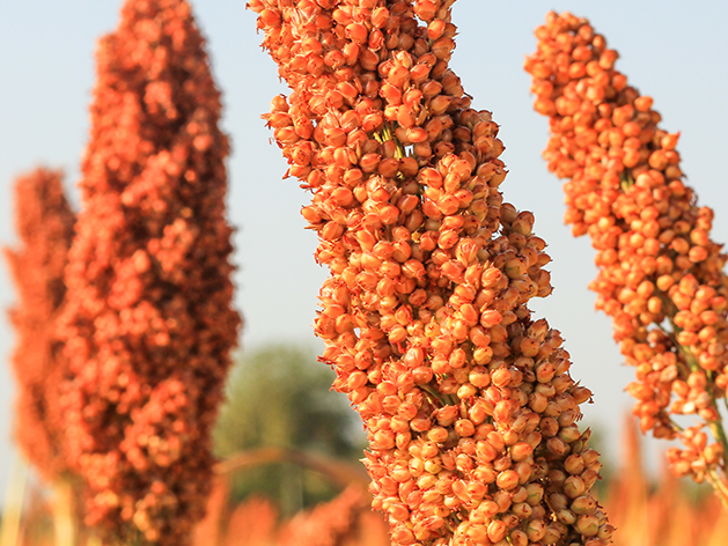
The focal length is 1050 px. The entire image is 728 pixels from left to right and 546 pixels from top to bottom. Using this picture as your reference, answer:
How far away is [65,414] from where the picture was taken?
4.49m

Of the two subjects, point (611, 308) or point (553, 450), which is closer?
point (553, 450)

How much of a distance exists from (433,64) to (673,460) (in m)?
1.40

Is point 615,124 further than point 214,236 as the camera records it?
No

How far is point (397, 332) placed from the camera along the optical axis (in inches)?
79.8

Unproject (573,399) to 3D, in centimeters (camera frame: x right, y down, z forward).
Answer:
(41, 25, 205)

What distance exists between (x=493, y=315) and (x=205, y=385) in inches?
97.0

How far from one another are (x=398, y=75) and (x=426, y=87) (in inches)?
2.3

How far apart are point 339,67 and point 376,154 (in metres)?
0.21

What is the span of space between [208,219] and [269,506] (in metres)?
14.1

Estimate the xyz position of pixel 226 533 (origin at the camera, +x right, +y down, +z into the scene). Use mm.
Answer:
(-1628, 3105, 12711)

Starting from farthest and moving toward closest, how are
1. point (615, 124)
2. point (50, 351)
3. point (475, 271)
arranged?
point (50, 351)
point (615, 124)
point (475, 271)

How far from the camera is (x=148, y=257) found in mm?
4240

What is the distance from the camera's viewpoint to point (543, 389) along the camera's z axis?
2000 mm

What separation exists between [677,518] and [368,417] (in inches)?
412

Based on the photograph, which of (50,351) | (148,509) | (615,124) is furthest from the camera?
(50,351)

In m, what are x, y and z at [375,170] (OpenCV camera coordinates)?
(0.02, -0.20, 2.05)

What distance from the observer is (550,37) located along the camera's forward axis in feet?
9.75

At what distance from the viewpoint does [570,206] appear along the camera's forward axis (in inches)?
115

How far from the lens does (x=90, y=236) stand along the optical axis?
4.43 meters

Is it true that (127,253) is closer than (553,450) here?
No

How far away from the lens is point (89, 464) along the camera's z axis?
433 cm

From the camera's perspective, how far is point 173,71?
180 inches
